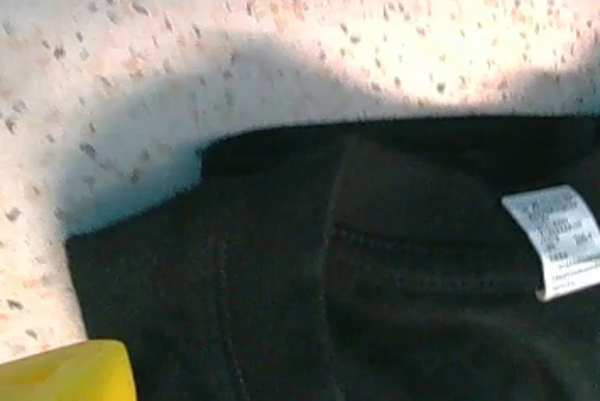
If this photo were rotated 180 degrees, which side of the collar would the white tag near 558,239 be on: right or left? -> left
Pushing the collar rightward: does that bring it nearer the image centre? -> no
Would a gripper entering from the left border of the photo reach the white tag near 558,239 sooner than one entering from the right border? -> no
